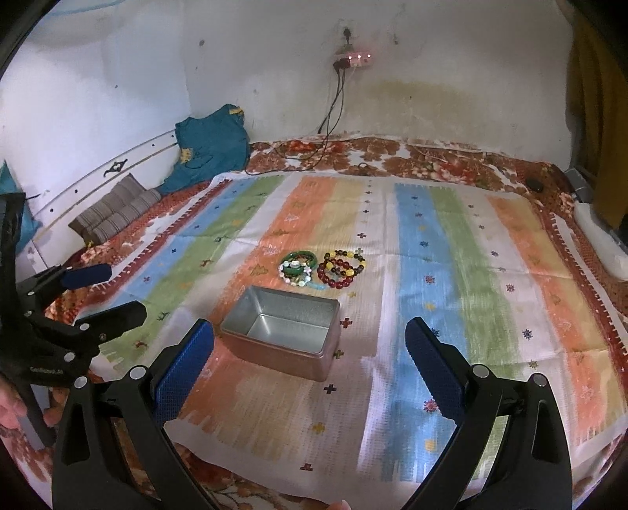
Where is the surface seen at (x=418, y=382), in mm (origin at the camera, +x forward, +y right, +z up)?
(270, 141, -168)

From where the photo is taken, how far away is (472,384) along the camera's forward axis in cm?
6.0

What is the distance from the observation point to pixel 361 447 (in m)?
0.206

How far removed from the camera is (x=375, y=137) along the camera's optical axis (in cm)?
97.2

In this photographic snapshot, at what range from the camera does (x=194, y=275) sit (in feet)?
1.562

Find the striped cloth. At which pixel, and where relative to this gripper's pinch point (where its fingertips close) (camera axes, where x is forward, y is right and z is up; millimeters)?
(451, 274), offset (286, 267, 2)

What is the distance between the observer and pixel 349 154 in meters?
0.950

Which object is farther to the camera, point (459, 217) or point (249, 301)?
point (459, 217)

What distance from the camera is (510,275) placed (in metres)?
0.388

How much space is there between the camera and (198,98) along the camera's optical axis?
109.2 centimetres

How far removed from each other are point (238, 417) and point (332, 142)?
109.5 cm

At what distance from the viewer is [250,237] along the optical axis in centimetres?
57.0

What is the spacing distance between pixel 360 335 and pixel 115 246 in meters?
0.772

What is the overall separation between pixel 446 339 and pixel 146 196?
109.2 cm

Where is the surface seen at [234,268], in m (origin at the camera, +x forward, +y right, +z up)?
(0.484, -0.164, -0.023)

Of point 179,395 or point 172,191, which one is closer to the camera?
point 179,395

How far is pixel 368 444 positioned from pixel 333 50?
127.2 cm

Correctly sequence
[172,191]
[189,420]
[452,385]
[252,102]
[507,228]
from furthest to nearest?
[252,102] > [172,191] > [507,228] > [189,420] > [452,385]
